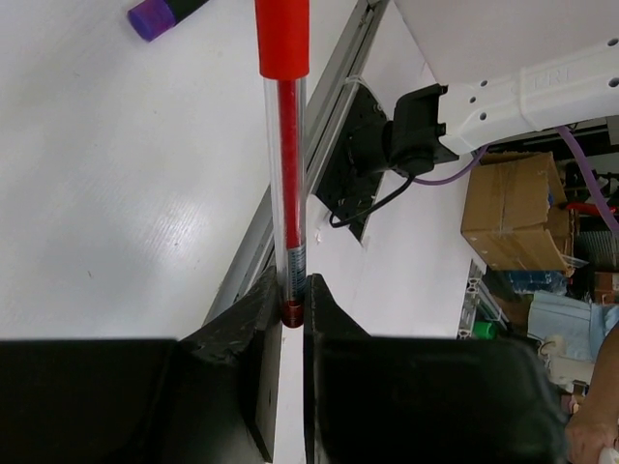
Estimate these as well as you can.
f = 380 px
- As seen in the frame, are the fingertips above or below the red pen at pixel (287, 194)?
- The fingertips appear below the red pen at pixel (287, 194) in the frame.
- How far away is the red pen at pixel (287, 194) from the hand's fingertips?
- Distance is 59 mm.
